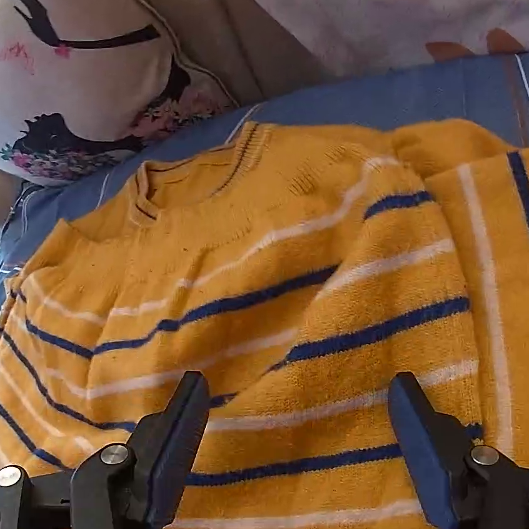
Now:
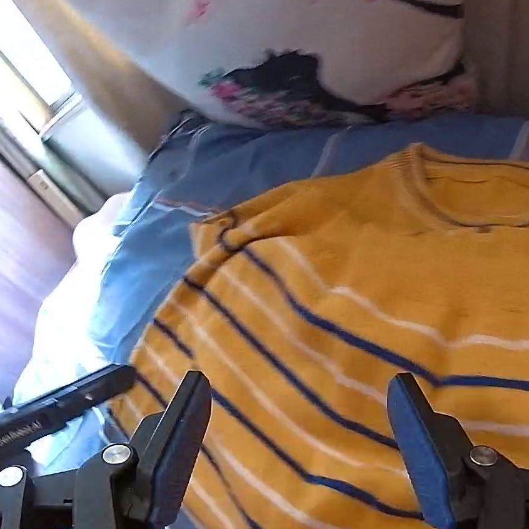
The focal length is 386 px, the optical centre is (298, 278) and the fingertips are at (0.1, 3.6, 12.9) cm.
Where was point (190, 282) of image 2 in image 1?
out of view
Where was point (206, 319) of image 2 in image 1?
[1, 353]
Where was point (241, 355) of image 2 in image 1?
[17, 373]
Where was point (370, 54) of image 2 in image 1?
[92, 98]
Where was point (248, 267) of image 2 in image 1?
[20, 304]
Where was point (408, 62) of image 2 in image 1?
[123, 93]
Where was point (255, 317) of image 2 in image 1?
[23, 341]
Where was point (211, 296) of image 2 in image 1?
[5, 334]
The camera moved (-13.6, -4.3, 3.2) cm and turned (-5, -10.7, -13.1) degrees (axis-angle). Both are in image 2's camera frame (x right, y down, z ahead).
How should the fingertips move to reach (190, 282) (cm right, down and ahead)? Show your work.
Same point in image 1: out of view, so can't triangulate
Depth ~ 30.5 cm
Right of the camera ~ -8.7 cm
Down from the camera ~ 0.3 cm
From the fingertips = (right, down, depth) - fingertips = (-8.7, 0.3, 30.5) - (0.1, 3.6, 12.9) = (-8.8, -3.3, 17.6) cm
Is that point where the fingertips would close? no
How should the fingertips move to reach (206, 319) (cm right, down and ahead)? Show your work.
Same point in image 1: (1, 353)
Lens distortion: too large to triangulate
Depth ~ 27.9 cm
Right of the camera ~ -6.8 cm
Down from the camera ~ 3.1 cm
From the fingertips = (right, down, depth) - fingertips = (-6.8, 3.1, 27.9) - (0.1, 3.6, 12.9) = (-6.9, -0.5, 15.0) cm
Is that point where the fingertips would close? no
